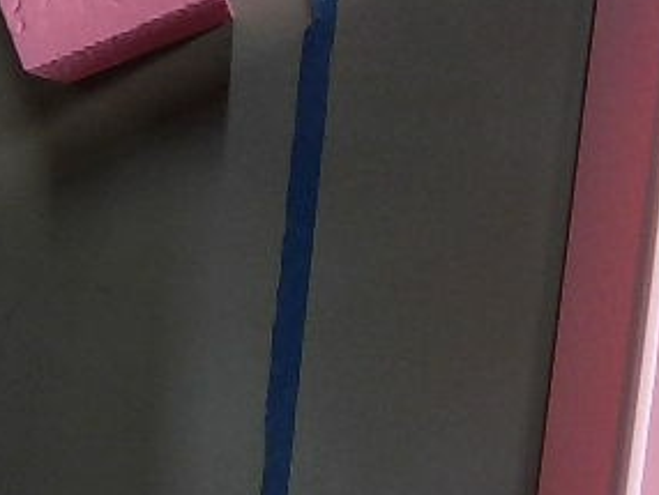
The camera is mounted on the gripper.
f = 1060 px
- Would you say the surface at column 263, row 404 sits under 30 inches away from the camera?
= Yes
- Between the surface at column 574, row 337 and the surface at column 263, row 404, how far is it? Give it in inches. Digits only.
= 3.9
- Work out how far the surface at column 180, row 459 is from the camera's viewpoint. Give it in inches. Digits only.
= 14.0
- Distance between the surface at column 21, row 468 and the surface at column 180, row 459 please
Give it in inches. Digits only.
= 2.1
